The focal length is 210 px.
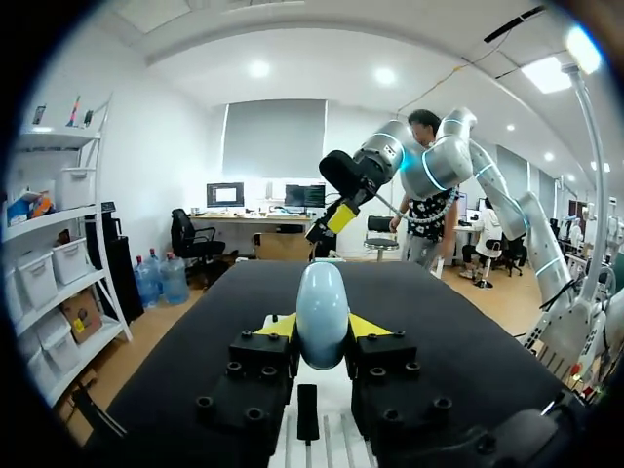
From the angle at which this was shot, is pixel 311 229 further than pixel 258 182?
No

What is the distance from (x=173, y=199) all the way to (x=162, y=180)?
312 millimetres

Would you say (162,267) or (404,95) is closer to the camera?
(162,267)

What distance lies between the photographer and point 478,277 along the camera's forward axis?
205.9 centimetres

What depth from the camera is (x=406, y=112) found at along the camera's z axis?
104.29 inches

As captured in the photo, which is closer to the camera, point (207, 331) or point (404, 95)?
point (207, 331)

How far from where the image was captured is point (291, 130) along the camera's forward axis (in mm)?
2647

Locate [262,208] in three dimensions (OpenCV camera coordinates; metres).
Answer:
(-0.803, -0.406, 2.700)

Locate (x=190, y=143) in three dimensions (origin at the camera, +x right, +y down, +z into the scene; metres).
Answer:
(-1.839, -1.321, 2.230)

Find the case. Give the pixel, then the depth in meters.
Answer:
[322, 314], 0.082 meters

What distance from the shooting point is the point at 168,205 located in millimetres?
1969

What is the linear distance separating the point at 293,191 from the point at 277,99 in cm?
151.3

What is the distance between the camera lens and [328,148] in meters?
2.717

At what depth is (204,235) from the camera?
7.969 ft

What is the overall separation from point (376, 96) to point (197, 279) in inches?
132.14

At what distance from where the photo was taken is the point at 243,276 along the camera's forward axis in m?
0.575

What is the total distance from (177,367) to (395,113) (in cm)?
355.9

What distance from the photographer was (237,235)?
9.032ft
